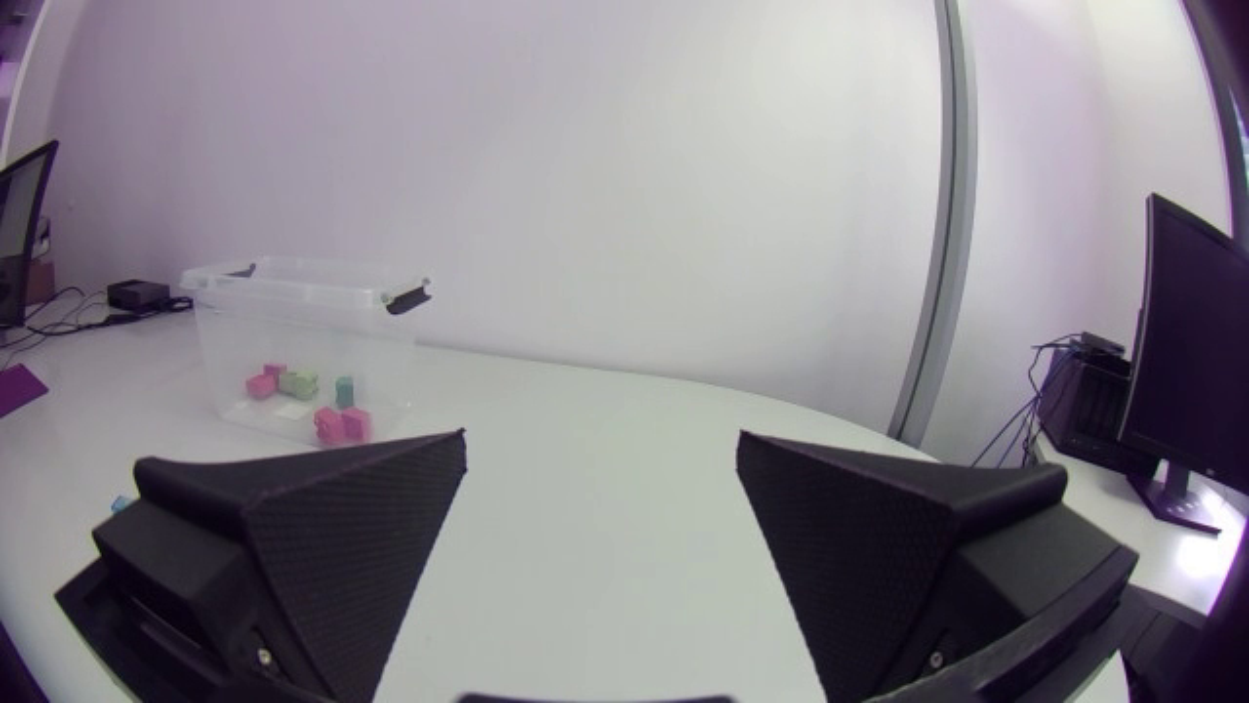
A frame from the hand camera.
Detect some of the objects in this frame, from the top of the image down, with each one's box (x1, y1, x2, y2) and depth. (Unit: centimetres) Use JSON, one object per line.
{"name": "clear plastic bin", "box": [181, 258, 429, 445], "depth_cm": 36.6}
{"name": "green block", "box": [279, 371, 318, 400], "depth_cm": 37.2}
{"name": "pink block", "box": [246, 375, 277, 400], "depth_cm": 36.8}
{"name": "pink block", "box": [342, 406, 373, 443], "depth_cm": 39.7}
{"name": "pink block", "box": [314, 406, 345, 445], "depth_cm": 38.8}

